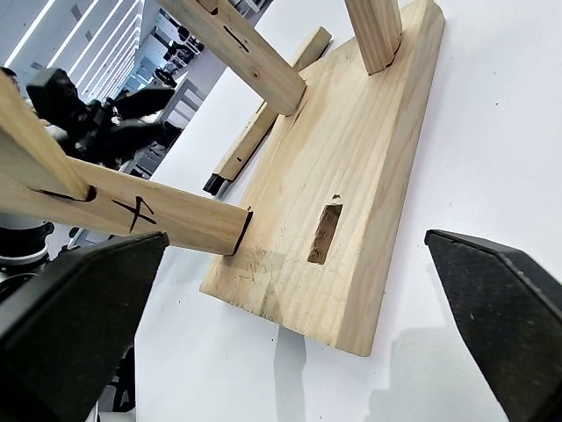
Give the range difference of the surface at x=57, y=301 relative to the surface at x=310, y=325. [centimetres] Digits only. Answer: -6.7
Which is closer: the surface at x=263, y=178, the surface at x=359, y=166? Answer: surface at x=359, y=166
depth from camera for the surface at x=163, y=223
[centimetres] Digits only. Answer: 17.4
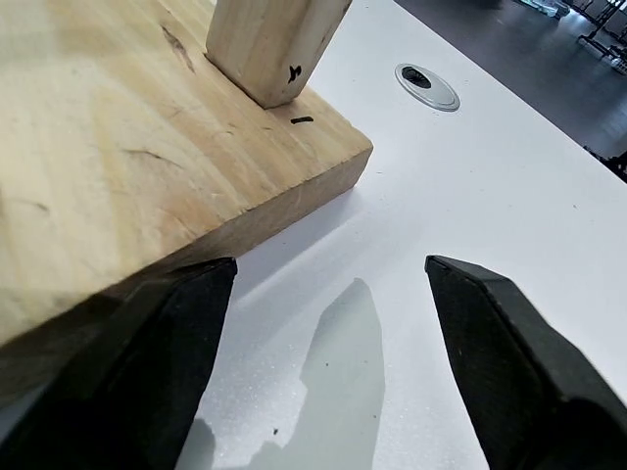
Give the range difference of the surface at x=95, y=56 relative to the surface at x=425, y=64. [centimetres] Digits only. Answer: -16.4
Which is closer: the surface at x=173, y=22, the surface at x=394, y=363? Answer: surface at x=394, y=363
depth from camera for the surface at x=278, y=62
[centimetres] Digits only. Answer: 11.4
